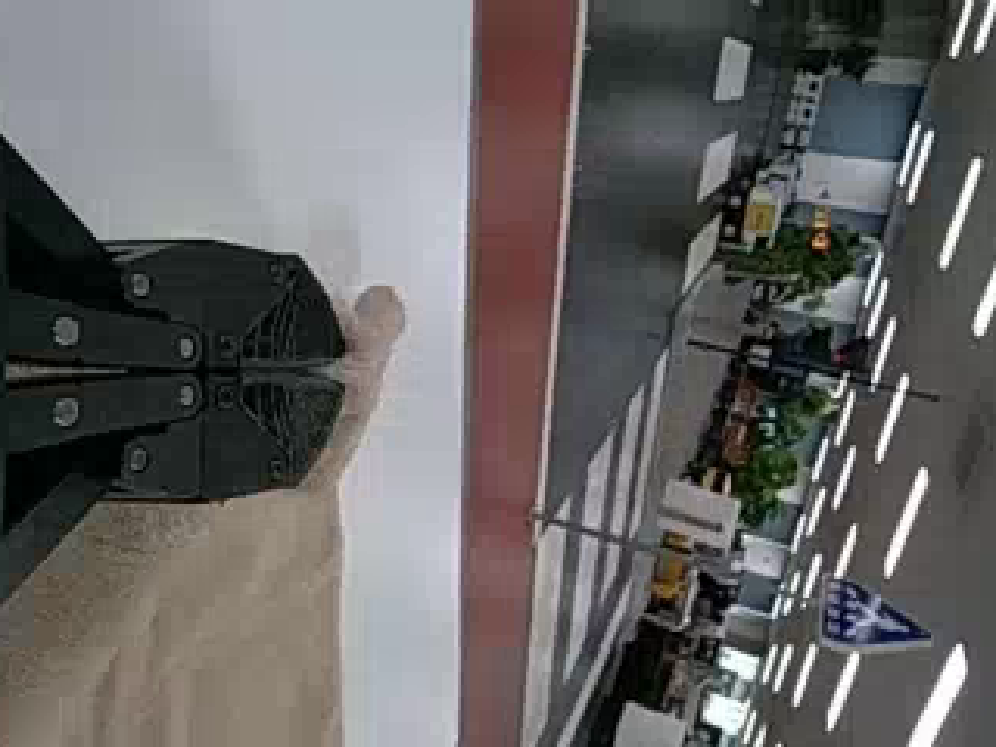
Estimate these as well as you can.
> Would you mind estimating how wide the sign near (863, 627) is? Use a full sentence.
The span of the sign near (863, 627) from edge to edge is 0.42m.
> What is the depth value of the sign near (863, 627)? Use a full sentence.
The sign near (863, 627) appears at a camera distance of 3.08m.
